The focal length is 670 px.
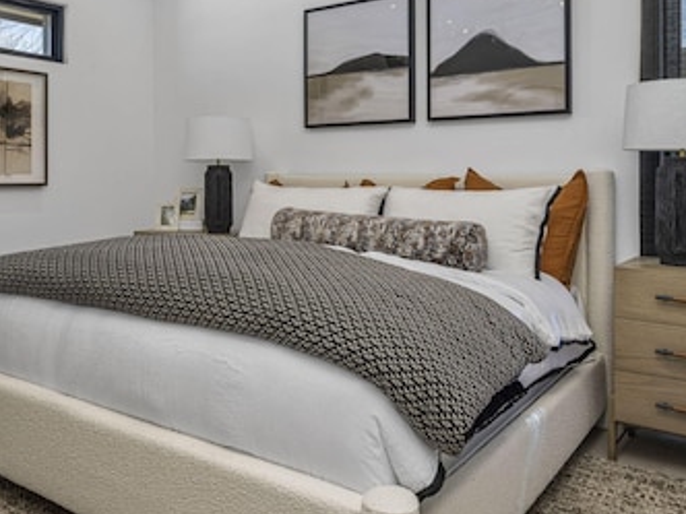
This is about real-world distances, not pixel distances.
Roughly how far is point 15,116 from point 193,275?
247 cm

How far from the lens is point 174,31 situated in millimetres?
4334

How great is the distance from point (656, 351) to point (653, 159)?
2.76 feet

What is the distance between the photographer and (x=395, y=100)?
3519mm

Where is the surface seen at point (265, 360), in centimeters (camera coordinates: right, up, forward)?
(-18, -23, 157)

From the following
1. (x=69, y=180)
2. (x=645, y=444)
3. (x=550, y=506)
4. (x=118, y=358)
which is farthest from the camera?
(x=69, y=180)

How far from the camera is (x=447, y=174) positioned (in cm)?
341

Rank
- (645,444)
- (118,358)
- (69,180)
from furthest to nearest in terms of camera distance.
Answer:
(69,180), (645,444), (118,358)

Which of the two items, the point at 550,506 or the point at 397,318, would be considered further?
the point at 550,506

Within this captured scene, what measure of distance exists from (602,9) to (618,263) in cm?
111

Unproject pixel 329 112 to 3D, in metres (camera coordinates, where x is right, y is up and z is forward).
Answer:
(-0.08, 0.82, 3.73)

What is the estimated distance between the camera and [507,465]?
1787 mm

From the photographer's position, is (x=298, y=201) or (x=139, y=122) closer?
(x=298, y=201)

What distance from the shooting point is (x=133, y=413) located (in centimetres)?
177

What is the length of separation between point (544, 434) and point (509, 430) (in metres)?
0.28

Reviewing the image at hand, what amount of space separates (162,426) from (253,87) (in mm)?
2753

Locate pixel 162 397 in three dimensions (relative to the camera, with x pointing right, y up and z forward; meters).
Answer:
(-0.46, -0.35, 1.70)

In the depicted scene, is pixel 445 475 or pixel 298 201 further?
pixel 298 201

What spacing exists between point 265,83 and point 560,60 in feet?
5.73

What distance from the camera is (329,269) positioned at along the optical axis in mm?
1890

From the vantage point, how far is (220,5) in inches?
162

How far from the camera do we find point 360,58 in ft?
11.8

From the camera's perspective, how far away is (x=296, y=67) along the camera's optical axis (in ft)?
12.7
